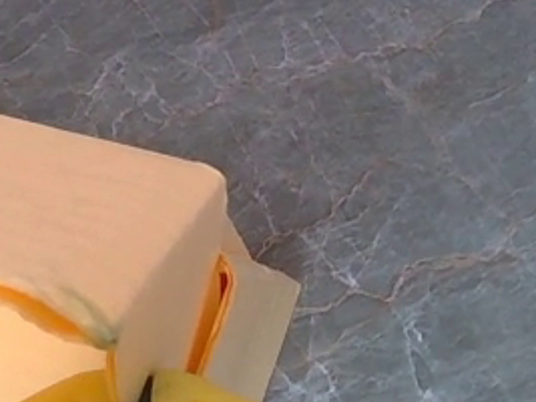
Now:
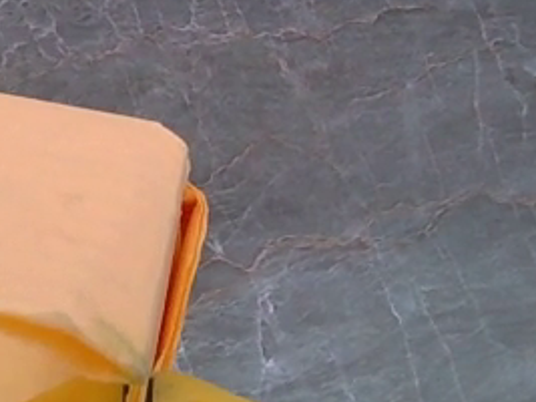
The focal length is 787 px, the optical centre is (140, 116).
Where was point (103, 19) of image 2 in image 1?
[199, 72]
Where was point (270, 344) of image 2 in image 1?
[424, 374]
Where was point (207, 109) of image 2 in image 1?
[317, 142]
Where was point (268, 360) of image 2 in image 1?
[425, 391]
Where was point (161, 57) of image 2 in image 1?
[262, 99]
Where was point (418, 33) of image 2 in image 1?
[531, 20]
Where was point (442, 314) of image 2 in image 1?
out of view
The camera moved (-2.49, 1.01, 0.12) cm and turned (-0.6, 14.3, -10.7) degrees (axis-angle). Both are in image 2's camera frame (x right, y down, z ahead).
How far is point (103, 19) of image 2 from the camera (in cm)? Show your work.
Match in image 1: (199, 72)
Lens distortion: small
Without the rotation = (199, 72) rotated by (0.6, -14.3, 10.7) degrees = (10, 57)
Shift in x = 10 - 103 = -93 px
Pixels from centre = 10 - 140 = -130 px
Depth = (focal length * move right - pixels from centre * move ahead) / shift = (787 * (-2.49) - (-130) * 0.12) / (-93) = (-1959.63 - (-15.6)) / (-93) = -1944.03 / (-93) = 20.9 cm
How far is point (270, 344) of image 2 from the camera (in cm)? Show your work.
Match in image 1: (424, 374)
Lens distortion: small
Without the rotation = (424, 374) rotated by (0.6, -14.3, 10.7) degrees = (169, 381)
Shift in x = 169 - 270 = -101 px
Pixels from centre = 169 - 140 = 29 px
Depth = (focal length * move right - pixels from centre * move ahead) / shift = (787 * (-2.49) - 29 * 0.12) / (-101) = (-1959.63 - 3.48) / (-101) = -1963.11 / (-101) = 19.4 cm
